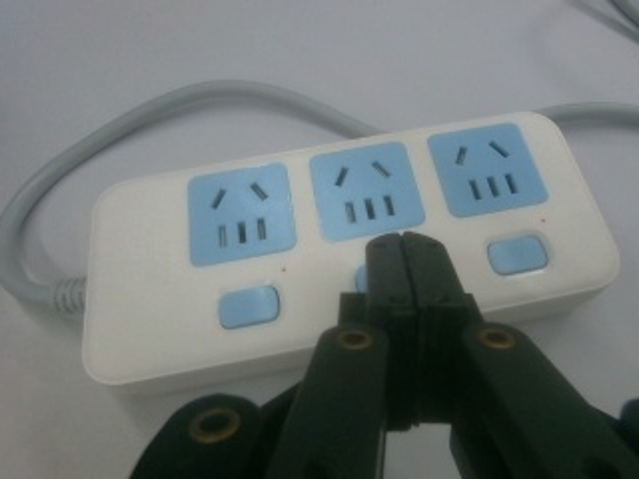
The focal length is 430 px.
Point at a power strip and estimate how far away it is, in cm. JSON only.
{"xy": [230, 240], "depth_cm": 13.7}
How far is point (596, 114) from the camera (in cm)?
18.7
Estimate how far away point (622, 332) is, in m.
0.153
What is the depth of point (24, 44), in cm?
21.6
